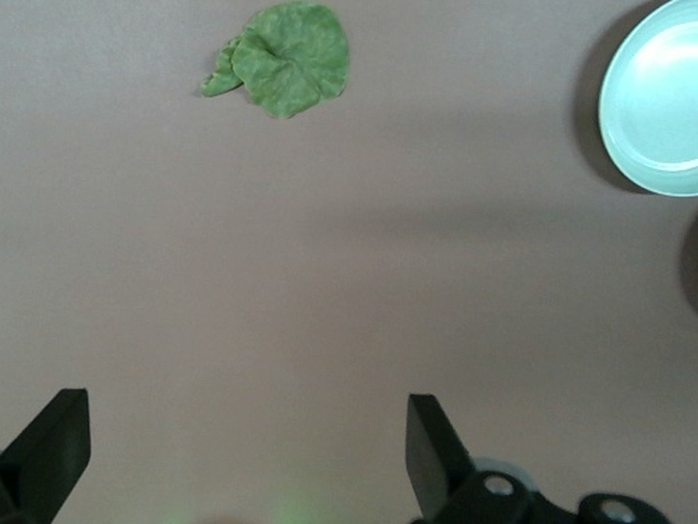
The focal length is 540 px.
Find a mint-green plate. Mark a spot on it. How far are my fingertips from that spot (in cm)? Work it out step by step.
Where the fingertips would meet: pixel (249, 420), depth ≈ 16.4 cm
Mint-green plate: pixel (661, 112), depth ≈ 53.7 cm
Forward = object depth - fingertip depth = 53.7 - 16.4 = 37.3 cm
Right of the fingertips ≈ 39.0 cm
Down from the fingertips ≈ -16.7 cm
Distance = sqrt(forward^2 + right^2 + down^2) = sqrt(37.3^2 + 39.0^2 + (-16.7)^2) = 56.5 cm
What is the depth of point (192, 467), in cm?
65.8
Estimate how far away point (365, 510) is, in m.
0.675
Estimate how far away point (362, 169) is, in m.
0.560
